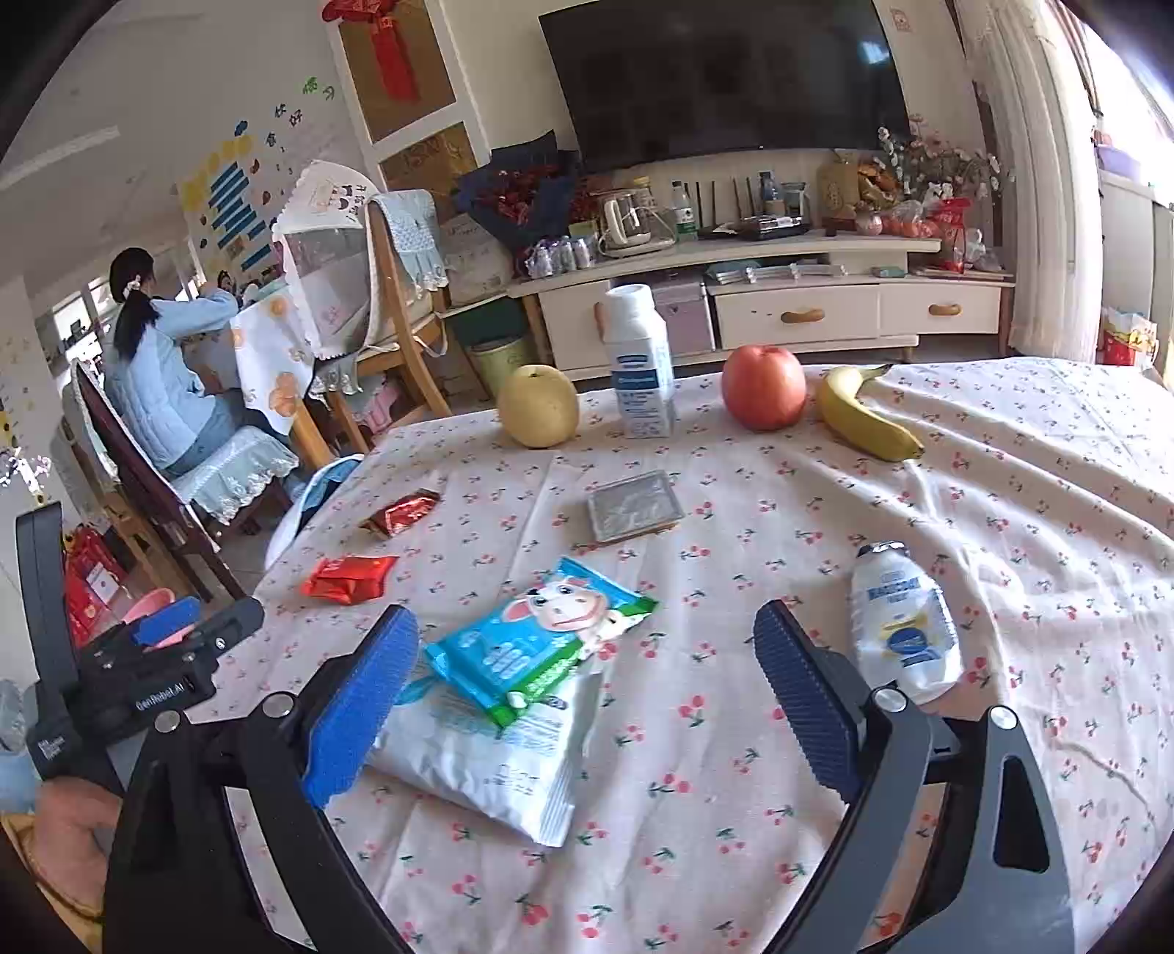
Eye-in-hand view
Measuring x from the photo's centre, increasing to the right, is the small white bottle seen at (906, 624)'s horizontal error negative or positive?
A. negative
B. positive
B.
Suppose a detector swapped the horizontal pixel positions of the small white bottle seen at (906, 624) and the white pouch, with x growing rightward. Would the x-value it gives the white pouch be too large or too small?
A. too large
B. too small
A.
